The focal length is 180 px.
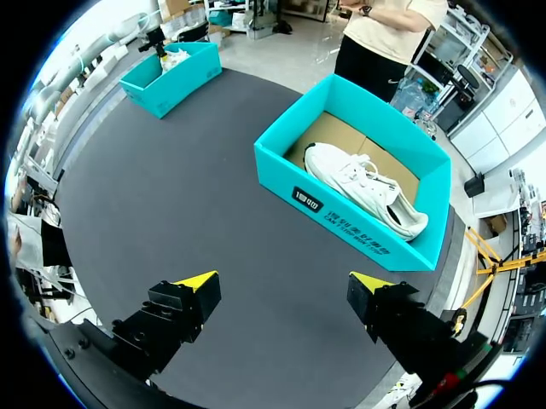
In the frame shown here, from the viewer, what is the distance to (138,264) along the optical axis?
313 millimetres

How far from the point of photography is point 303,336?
304 millimetres

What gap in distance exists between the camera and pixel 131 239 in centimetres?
32.8

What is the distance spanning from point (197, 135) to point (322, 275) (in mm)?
464

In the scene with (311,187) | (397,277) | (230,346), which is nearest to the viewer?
(311,187)

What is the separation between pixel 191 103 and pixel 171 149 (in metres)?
0.189

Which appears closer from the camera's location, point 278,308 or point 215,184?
point 278,308

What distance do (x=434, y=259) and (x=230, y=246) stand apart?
0.393 metres

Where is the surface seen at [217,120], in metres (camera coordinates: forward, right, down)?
(0.432, -0.187, -0.250)

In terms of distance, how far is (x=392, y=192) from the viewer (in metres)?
0.266

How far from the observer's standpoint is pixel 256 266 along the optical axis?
0.339 m

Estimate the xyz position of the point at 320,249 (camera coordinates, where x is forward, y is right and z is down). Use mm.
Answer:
(357, 73, 81)

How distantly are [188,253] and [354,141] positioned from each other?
1.606ft

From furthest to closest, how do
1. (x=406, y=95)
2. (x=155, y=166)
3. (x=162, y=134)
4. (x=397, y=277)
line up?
1. (x=406, y=95)
2. (x=162, y=134)
3. (x=155, y=166)
4. (x=397, y=277)

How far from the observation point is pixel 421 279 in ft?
1.138

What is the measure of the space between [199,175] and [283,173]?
9.00 inches

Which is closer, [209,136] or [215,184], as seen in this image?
[215,184]

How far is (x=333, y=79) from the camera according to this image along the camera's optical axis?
0.343m

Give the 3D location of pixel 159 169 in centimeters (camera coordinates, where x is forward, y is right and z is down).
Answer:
(38.2, -33.4, -10.8)

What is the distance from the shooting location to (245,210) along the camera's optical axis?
36.9 cm

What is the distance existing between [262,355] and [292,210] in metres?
0.326

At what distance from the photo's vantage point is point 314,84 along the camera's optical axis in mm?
1594

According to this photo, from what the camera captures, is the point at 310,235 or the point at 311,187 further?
the point at 310,235
